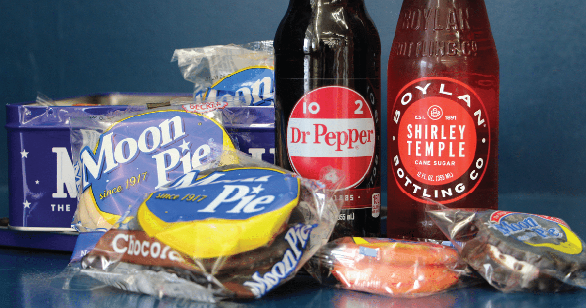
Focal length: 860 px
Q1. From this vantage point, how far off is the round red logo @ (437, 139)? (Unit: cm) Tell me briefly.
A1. Depth: 49.5 cm.

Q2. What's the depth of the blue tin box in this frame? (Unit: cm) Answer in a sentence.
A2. The depth is 55.5 cm.

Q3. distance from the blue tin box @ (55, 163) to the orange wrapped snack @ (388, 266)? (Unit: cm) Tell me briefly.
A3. 23.5 cm or so.

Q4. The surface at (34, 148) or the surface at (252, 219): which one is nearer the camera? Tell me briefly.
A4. The surface at (252, 219), by the look of it.

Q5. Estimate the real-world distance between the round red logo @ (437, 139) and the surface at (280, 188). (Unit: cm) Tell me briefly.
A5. Estimated: 10.2 cm.

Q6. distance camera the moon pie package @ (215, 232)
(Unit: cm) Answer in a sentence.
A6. The depth is 42.7 cm.

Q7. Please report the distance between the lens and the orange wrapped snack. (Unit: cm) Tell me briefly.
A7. Estimated at 44.7 cm.

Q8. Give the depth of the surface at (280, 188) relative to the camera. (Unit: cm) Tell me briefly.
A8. Estimated at 45.6 cm.

